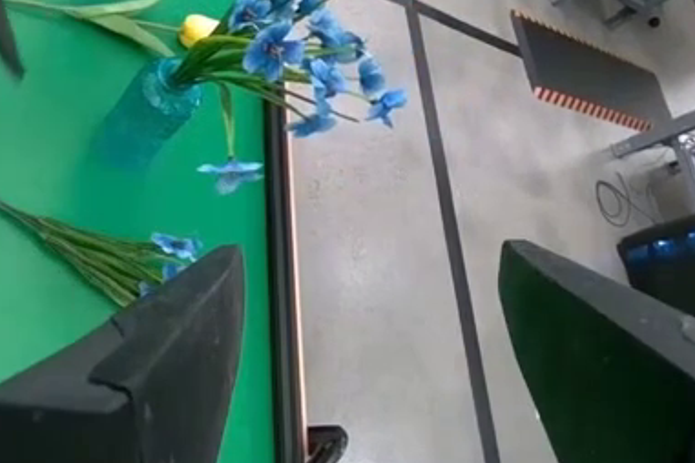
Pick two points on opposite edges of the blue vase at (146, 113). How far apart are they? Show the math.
True size ~ 5.0 cm
Opposite edges: (124, 94), (171, 135)
Apparent size = sqrt((171 - 124)**2 + (135 - 94)**2) = 62 px
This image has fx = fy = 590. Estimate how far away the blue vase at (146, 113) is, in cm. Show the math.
Depth = focal length * true size / apparent size = 590 * 5.0 / 62 = 47.6 cm
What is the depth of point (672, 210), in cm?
294.6
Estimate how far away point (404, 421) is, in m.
1.66
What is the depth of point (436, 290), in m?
1.92
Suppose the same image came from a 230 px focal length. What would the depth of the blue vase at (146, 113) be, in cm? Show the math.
Depth = focal length * true size / apparent size = 230 * 5.0 / 62 = 18.5 cm
